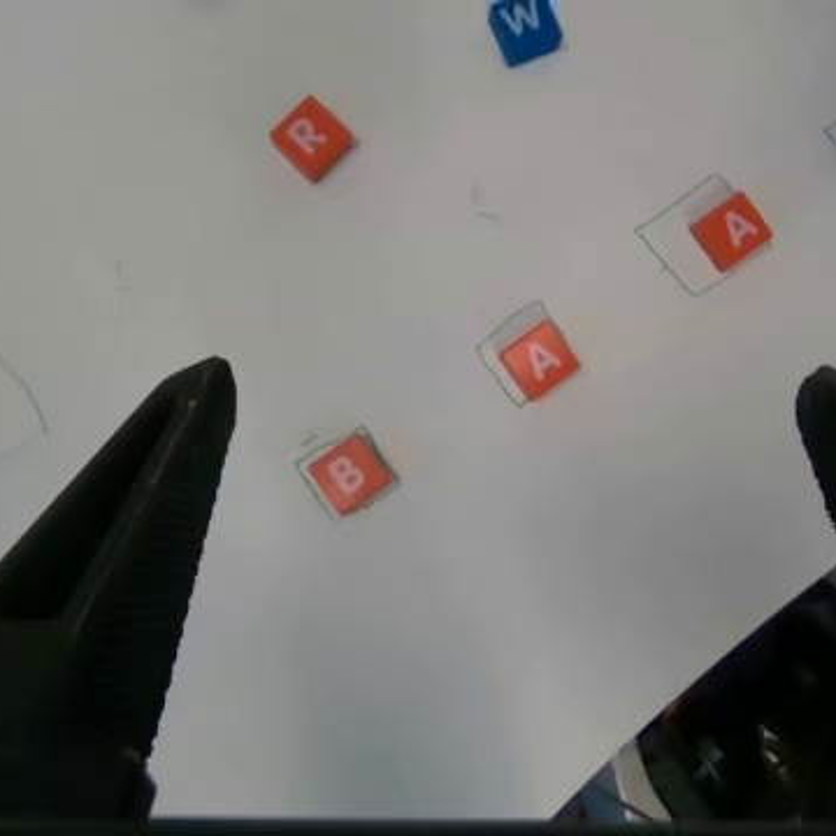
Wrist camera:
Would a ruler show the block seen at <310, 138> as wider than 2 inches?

no

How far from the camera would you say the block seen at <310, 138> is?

It's roughly 14.8 inches from the lens.

